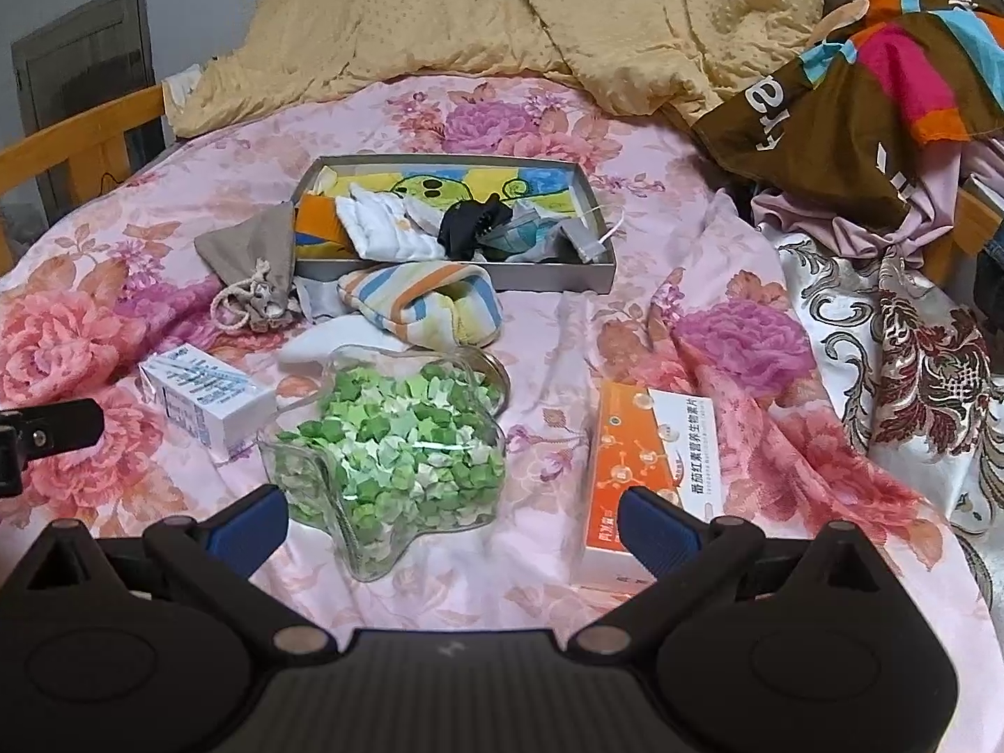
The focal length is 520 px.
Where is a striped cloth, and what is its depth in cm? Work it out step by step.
Location: (433, 304)
Opposite edges: (361, 312), (497, 301)
Span in pixels = √((497 − 361)² + (312 − 301)²) = 136 px
Actual span ≈ 11.2 cm
Depth = focal length × actual span / span in pixels = 520 × 11.2 / 136 = 42.8 cm
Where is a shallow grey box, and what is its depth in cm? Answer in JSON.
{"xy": [568, 272], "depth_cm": 47.7}
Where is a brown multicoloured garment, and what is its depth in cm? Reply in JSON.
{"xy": [835, 128], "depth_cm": 40.4}
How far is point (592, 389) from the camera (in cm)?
36.2
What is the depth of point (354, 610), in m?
0.25
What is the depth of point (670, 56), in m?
0.60
